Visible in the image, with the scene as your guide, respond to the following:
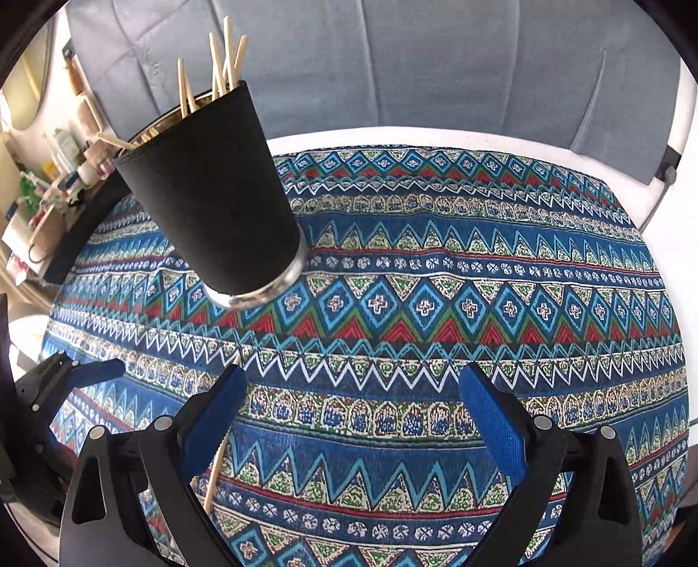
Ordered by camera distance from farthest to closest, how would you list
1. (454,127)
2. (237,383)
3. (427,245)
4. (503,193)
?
1. (454,127)
2. (503,193)
3. (427,245)
4. (237,383)

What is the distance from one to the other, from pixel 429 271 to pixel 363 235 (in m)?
0.07

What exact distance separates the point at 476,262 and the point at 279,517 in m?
0.26

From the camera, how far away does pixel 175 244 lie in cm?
17.8

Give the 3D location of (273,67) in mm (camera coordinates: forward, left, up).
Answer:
(295, 111, 320)

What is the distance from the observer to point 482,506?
11.5 centimetres

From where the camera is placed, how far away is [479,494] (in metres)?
0.12

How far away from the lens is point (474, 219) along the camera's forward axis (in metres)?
0.25

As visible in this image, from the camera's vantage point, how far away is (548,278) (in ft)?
0.66

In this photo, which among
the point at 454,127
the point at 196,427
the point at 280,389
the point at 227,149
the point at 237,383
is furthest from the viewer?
the point at 454,127

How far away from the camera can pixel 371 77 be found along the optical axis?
30.1cm

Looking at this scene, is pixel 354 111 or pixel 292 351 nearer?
pixel 292 351

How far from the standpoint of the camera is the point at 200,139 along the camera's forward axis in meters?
0.12

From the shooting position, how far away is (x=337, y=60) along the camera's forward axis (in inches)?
11.12

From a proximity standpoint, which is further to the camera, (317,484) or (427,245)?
(427,245)

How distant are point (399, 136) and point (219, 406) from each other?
0.40 metres

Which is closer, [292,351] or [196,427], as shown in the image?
[196,427]

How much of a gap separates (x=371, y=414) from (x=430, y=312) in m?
0.09

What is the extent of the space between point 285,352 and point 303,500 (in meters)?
0.11

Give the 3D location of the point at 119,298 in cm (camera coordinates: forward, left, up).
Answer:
(26.6, 30.6, -1.7)

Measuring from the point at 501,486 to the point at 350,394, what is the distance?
0.13 metres

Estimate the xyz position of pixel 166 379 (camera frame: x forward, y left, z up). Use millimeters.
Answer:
(195, 166, -86)

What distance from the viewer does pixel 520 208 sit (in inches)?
9.84
